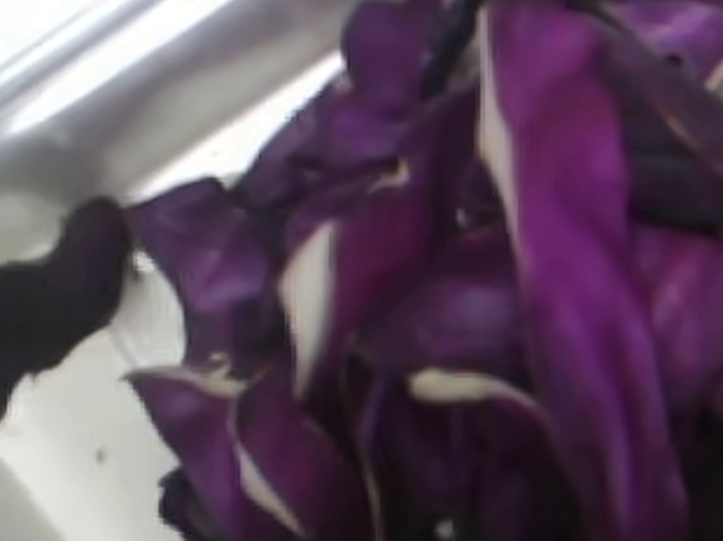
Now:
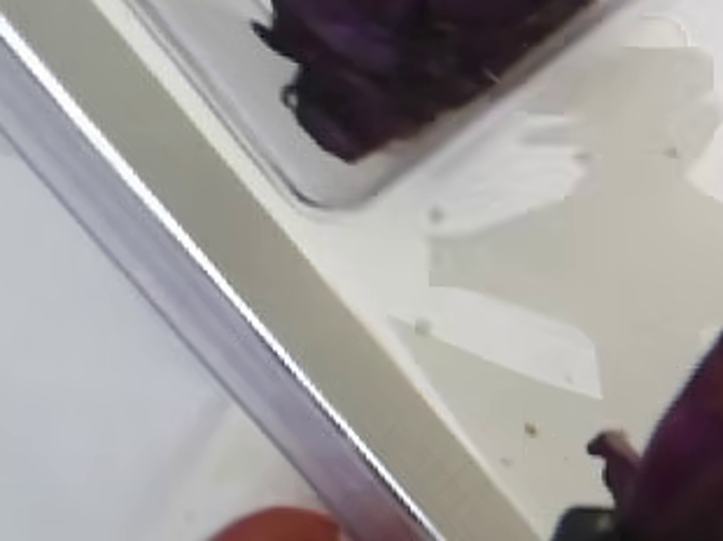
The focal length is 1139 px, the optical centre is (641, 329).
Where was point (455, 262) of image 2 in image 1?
out of view
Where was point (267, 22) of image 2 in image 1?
out of view
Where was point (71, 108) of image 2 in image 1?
out of view
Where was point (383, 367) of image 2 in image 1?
out of view
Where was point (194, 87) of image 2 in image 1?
out of view
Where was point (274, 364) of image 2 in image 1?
out of view
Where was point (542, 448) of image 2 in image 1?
out of view
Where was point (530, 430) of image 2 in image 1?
out of view
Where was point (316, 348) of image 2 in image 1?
out of view
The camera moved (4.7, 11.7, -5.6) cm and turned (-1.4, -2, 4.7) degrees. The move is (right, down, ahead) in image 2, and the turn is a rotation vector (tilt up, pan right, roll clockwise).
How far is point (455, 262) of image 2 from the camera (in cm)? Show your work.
Same point in image 1: out of view, so can't triangulate
Depth ≈ 24.2 cm
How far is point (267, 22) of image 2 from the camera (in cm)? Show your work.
Same point in image 1: out of view, so can't triangulate
Depth ≈ 23.2 cm
